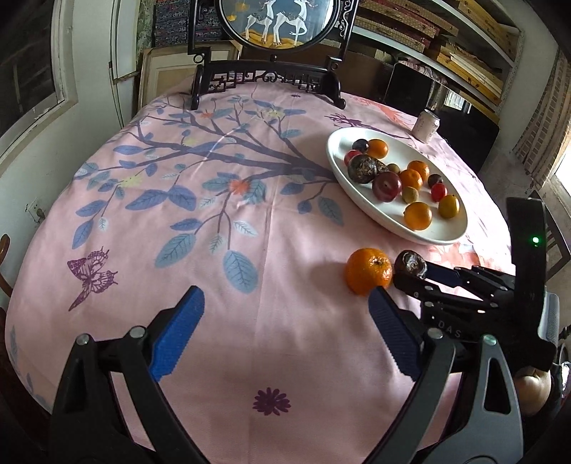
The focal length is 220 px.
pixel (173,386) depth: 11.1 cm
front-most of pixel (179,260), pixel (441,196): pixel (179,260)
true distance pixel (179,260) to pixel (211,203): 7.5 cm
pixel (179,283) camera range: 16.5 cm
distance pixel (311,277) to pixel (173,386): 15.0 cm
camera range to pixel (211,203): 22.8 cm
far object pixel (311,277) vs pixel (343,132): pixel (343,132)
